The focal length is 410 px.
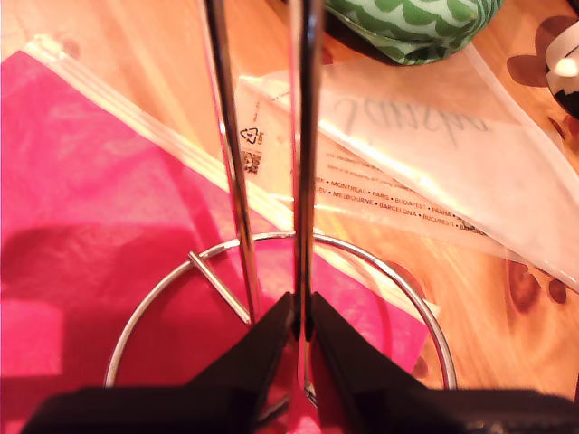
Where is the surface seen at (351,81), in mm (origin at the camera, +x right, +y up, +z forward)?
(35, 87, 258)

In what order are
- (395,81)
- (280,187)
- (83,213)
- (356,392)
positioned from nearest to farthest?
(356,392), (83,213), (280,187), (395,81)

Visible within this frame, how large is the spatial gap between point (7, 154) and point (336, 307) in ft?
0.576

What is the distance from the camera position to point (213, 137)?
0.737 feet

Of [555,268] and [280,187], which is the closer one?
[280,187]

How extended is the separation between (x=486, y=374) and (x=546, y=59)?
8.28 inches

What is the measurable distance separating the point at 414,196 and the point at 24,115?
0.696 feet

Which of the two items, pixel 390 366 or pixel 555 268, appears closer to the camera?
pixel 390 366

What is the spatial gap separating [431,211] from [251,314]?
0.125 m

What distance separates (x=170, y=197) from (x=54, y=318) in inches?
2.91

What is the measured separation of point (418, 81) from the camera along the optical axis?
274mm

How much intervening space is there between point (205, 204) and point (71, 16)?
0.425 feet

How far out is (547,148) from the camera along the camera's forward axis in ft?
0.911

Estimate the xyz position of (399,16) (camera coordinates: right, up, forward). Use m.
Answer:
(0.059, 0.115, 0.233)

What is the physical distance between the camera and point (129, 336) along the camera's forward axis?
0.183 m

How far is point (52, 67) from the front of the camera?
0.212 meters

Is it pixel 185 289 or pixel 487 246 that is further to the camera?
pixel 487 246

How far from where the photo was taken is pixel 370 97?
10.16 inches

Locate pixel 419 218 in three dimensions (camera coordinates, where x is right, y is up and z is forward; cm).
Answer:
(7.3, 0.1, 24.2)

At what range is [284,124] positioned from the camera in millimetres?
238

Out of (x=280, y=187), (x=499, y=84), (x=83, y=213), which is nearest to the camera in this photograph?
(x=83, y=213)

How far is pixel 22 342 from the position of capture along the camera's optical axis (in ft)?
0.564

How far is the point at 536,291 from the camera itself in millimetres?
248
